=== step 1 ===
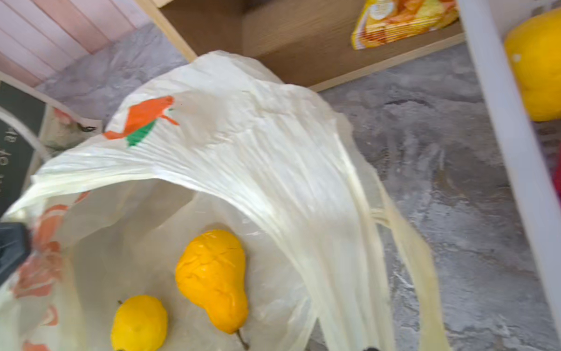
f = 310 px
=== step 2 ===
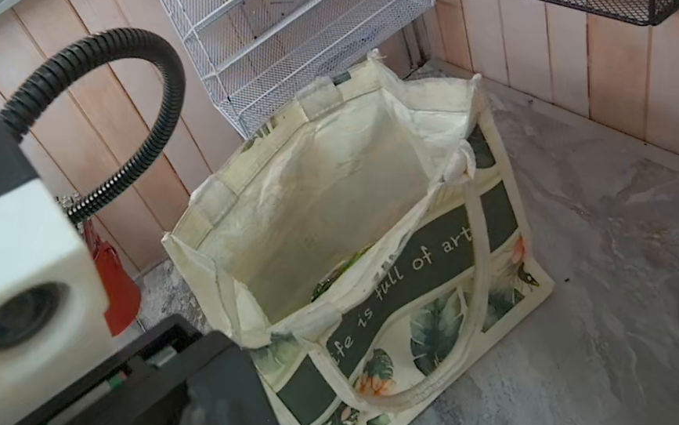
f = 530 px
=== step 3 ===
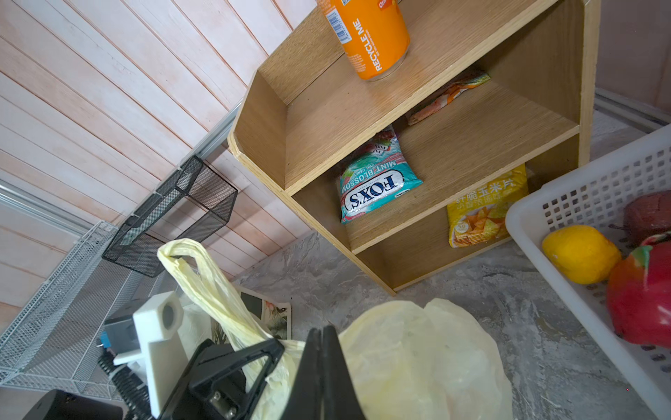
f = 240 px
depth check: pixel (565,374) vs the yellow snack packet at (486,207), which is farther The farther one is the yellow snack packet at (486,207).
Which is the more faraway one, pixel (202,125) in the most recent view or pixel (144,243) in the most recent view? Pixel (144,243) in the most recent view is farther.
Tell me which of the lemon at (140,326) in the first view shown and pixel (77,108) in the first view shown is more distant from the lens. It would be pixel (77,108) in the first view shown.
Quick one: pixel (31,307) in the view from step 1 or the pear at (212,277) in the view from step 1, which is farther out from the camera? The pear at (212,277) in the view from step 1 lies farther out.
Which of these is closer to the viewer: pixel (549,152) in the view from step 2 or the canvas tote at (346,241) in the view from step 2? The canvas tote at (346,241) in the view from step 2, it seems.
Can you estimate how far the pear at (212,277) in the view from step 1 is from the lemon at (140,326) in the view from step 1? Close to 9.9 centimeters.
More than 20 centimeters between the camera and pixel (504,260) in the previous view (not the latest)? yep
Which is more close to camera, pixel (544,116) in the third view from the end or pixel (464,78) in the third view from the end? That's pixel (544,116) in the third view from the end.
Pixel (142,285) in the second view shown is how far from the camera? Pixel (142,285) in the second view shown sits about 76.7 centimeters away.
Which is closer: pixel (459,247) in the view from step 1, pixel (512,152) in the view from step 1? Closer: pixel (512,152) in the view from step 1
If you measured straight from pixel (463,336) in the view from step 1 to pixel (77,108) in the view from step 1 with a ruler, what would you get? Straight line: 65.6 centimeters.
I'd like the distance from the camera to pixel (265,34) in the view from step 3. About 44.4 centimeters from the camera.
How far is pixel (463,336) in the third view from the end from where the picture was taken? Roughly 23.0 centimeters from the viewpoint.
